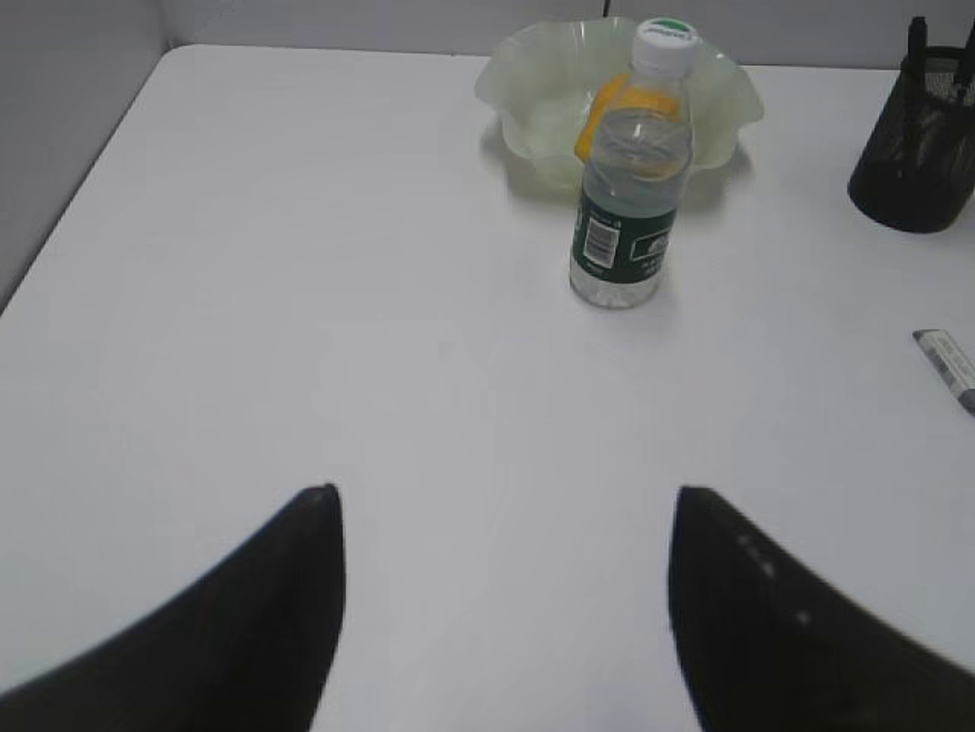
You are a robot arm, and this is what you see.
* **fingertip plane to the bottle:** 0.312 meters.
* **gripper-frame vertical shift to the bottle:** 0.025 meters up.
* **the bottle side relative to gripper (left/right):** Right.
